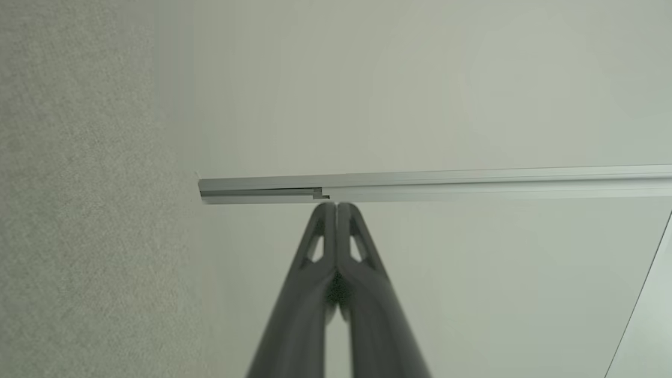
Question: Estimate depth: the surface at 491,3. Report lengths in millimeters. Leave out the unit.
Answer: 518

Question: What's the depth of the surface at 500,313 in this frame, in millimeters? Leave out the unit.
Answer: 762

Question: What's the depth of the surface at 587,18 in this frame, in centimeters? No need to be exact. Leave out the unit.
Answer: 52

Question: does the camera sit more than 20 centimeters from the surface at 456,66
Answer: yes

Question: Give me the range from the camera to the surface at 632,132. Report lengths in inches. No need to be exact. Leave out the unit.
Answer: 23

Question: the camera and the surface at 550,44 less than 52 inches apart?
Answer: yes

